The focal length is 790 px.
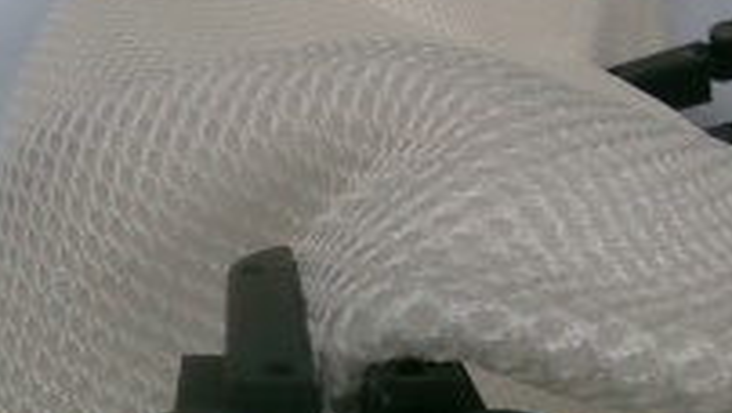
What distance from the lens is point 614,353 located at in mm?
91

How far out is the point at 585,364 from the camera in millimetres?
91

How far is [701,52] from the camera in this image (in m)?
0.294

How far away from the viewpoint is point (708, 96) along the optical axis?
300 millimetres

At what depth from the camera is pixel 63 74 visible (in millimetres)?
210

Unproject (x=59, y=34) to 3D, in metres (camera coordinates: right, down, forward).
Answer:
(-0.089, -0.050, 0.221)

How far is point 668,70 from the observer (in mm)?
294

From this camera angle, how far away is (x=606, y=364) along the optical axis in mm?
91

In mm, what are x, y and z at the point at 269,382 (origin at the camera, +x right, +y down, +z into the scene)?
(-10, 17, 76)

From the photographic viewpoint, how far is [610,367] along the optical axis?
0.091m

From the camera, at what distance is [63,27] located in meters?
0.223
